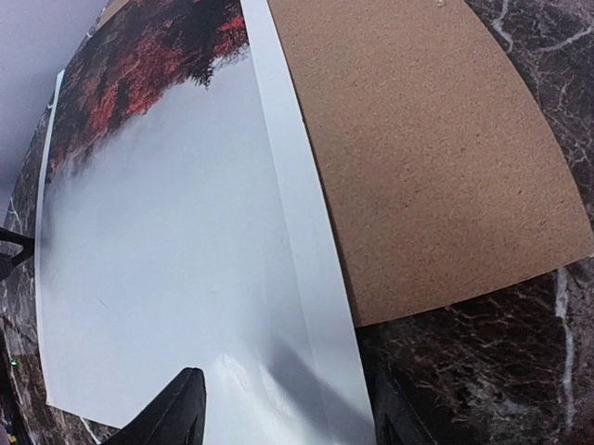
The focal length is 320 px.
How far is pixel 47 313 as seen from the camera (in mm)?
224

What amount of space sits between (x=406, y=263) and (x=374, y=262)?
11 mm

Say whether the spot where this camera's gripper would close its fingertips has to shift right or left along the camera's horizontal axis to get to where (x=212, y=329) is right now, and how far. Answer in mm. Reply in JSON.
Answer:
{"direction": "left", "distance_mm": 33}

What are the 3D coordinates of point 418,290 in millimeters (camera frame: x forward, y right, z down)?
(93, 41, 21)

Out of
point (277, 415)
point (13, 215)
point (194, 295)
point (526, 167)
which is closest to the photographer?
point (526, 167)

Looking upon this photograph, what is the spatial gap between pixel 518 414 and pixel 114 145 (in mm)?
264

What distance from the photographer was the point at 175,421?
0.221 feet

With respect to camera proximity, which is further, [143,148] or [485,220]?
[143,148]

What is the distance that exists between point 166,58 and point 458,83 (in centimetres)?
18.4

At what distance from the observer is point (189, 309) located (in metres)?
0.137

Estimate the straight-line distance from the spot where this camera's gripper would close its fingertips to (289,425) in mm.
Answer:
27

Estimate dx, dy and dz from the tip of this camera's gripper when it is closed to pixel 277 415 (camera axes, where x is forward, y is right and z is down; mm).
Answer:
(13, -4, 22)

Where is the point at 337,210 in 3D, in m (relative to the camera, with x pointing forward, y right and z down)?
(0.112, 0.017, -0.004)

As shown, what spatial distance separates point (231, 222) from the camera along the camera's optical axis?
0.133m

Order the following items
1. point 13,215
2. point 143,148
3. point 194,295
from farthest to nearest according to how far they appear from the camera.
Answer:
point 13,215 → point 143,148 → point 194,295

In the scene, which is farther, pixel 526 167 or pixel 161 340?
pixel 161 340

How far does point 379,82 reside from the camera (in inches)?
4.43

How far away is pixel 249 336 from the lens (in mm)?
120

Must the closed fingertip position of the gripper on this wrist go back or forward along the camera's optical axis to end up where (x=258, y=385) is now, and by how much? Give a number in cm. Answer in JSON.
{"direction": "forward", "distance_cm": 2.1}

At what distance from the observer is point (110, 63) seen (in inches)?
9.53

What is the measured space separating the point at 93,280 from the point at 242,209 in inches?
5.16

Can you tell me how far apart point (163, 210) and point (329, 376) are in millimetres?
114

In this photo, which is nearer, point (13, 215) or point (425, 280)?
point (425, 280)

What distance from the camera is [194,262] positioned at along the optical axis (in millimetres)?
140

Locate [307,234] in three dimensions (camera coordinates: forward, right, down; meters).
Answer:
(0.115, 0.007, 0.004)

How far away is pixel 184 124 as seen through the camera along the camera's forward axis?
0.533 feet

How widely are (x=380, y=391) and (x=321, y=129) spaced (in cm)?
9.7
